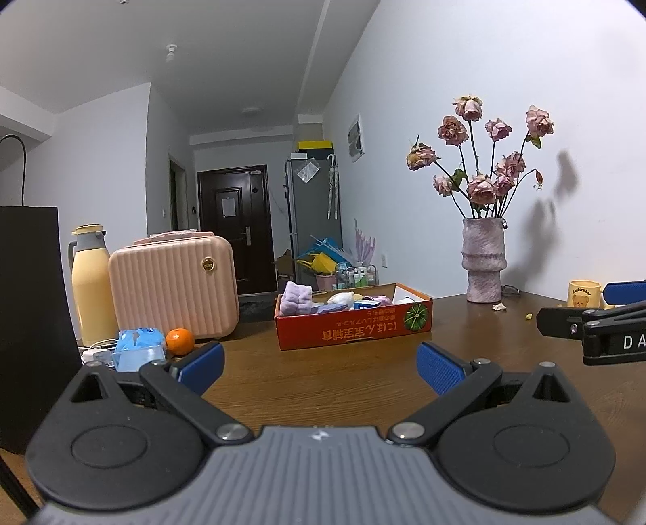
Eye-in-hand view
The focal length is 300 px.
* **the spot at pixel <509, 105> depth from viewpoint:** 0.75 m
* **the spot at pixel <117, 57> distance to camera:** 1.69 m
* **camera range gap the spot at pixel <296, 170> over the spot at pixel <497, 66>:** 2.41 m
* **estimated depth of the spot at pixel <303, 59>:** 2.46 m
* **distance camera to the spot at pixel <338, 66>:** 2.45 m
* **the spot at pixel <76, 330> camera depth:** 2.36 m
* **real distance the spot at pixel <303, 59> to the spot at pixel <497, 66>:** 2.33 m
